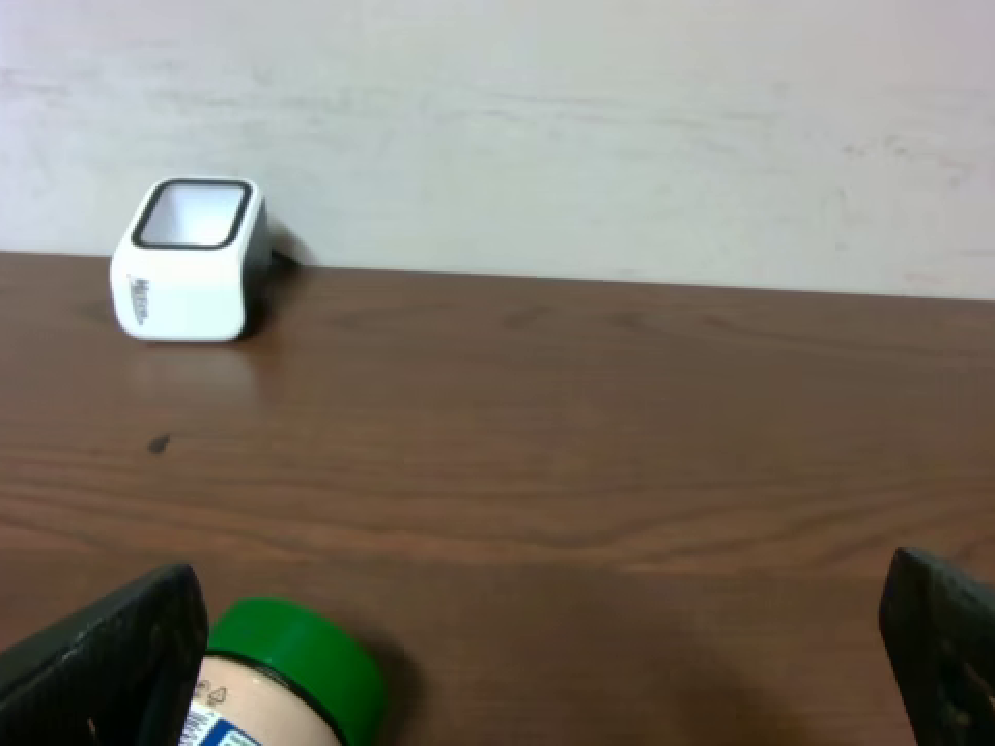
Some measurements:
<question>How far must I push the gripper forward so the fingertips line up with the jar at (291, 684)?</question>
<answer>The gripper's remaining advance to be level with the jar at (291, 684) is 0.067 m.</answer>
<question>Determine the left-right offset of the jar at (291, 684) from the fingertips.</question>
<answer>Compared with the fingertips, the jar at (291, 684) sits off to the side by 0.070 m left.</answer>
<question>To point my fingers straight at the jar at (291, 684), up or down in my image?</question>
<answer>In the camera picture, the vertical way to aim at the jar at (291, 684) is down.</answer>
